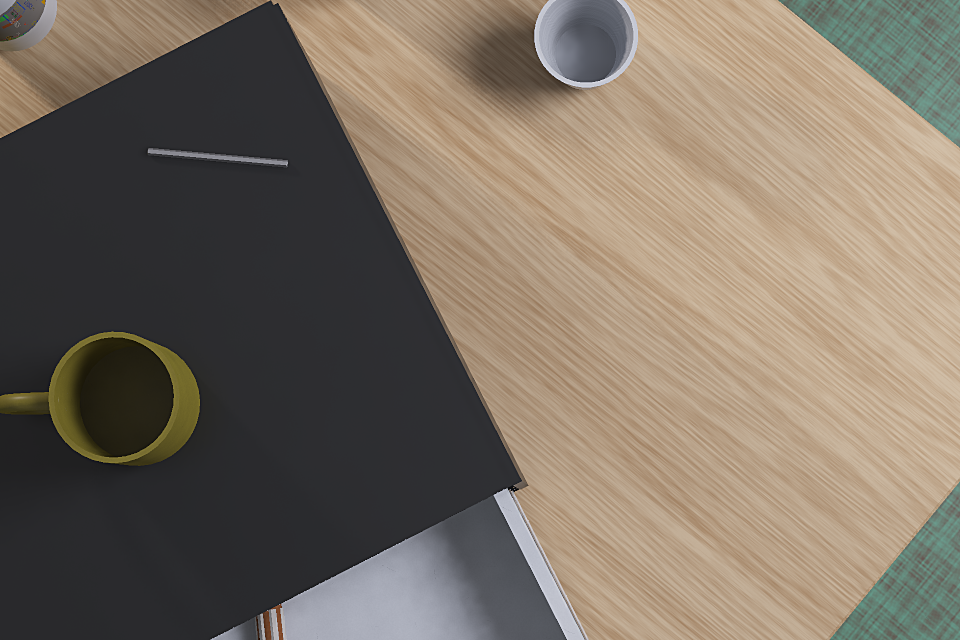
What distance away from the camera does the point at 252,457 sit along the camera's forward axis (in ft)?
5.332

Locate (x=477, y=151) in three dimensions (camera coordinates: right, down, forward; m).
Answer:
(-0.002, -0.112, 1.888)

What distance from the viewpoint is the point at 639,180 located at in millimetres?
1883

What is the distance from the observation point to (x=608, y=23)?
6.127 ft

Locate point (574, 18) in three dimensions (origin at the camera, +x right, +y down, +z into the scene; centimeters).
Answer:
(6.2, -19.8, 187.1)

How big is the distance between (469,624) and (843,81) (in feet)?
1.511

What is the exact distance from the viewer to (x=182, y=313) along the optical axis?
1.632m

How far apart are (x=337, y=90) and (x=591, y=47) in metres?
0.171

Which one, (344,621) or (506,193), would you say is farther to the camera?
(506,193)

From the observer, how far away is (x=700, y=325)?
187.5 centimetres

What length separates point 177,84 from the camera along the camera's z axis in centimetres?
164.1

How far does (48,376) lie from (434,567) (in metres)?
0.257

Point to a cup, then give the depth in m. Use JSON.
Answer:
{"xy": [586, 40], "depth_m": 1.887}

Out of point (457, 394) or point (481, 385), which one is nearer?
point (457, 394)

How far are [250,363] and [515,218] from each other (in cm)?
31.3

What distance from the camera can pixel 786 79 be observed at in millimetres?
1885

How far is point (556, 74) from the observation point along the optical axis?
1.812 metres
